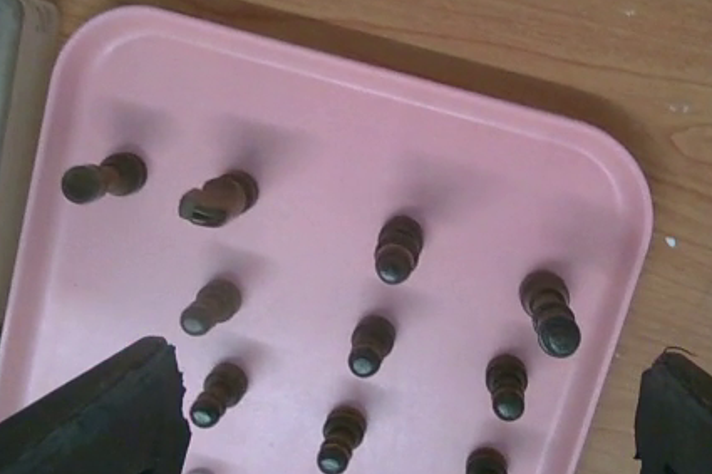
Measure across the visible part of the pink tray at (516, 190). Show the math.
Actual size ≈ 22.0 cm
Opposite edges: (22, 243), (597, 397)
Apparent size = sqrt((597 - 22)^2 + (397 - 243)^2) = 595 px
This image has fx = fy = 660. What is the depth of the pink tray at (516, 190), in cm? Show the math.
Distance from the camera = focal length * actual size / apparent size = 660 * 22.0 / 595 = 24.4 cm
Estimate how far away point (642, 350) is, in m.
0.241
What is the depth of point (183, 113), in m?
0.246
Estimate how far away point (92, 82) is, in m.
0.247
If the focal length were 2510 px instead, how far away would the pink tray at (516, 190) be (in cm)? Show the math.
Distance from the camera = focal length * actual size / apparent size = 2510 * 22.0 / 595 = 92.8 cm
